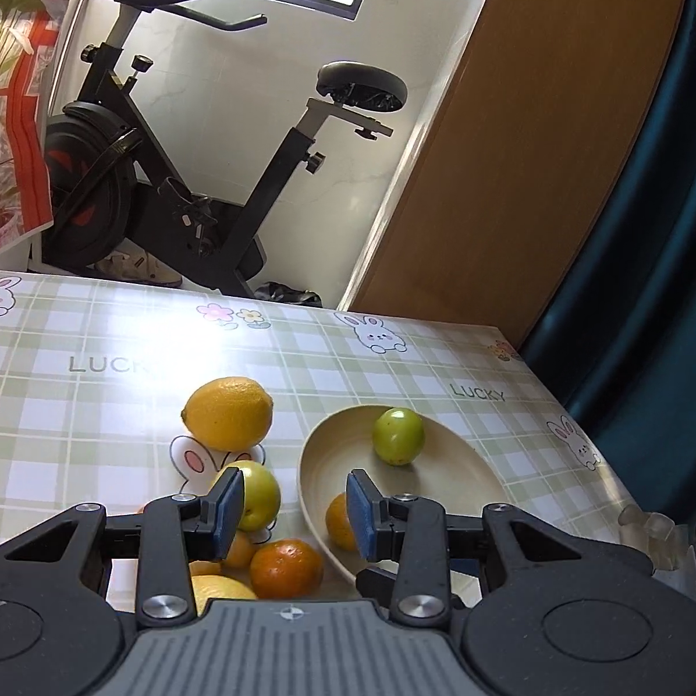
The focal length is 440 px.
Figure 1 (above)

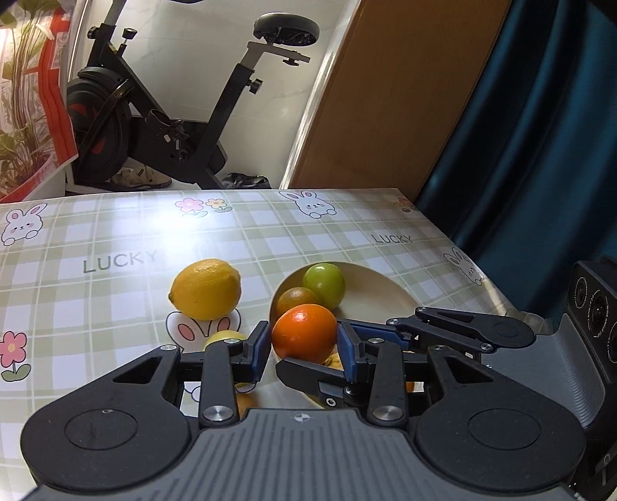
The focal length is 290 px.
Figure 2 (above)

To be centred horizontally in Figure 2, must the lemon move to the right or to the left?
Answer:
Right
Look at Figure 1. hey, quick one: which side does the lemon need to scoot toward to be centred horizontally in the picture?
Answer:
Right
